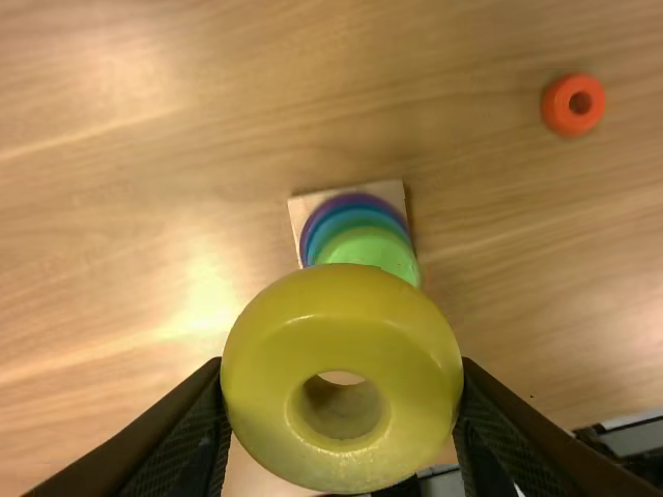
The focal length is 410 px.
Q: How far away does the table seen at (125, 258) sit from the point where this was shot? In meters, please. Digits only.
A: 0.313
Q: What's the distance to the spot at pixel (647, 305) from the camera position? In meters, please. Digits only.
A: 0.337
Q: what is distance of the spot at pixel (410, 419) to the camera
In meters, please. Digits only.
A: 0.076
Q: Depth of the spot at pixel (267, 110) from the viewer? In meters, please. Digits only.
A: 0.297
Q: Is the spot at pixel (224, 324) less than 0.6 metres from the camera?
A: Yes
Q: camera to the spot at pixel (121, 200) distance pls
In meters, please. Digits only.
A: 0.305
